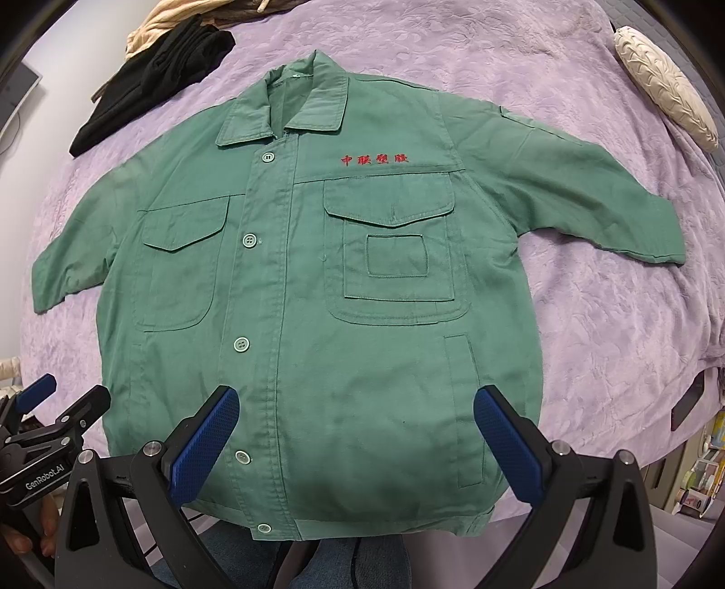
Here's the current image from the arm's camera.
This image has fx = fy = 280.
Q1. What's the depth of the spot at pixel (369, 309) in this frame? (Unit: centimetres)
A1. about 24.7 centimetres

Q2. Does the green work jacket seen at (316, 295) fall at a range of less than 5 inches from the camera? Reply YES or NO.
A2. NO

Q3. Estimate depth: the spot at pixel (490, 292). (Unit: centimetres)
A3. about 23.2 centimetres

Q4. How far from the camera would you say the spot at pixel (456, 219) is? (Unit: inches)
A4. about 10.0 inches

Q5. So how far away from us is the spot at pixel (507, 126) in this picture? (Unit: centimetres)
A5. about 25.5 centimetres

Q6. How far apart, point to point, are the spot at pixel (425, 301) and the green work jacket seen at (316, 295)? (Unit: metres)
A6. about 0.099 metres

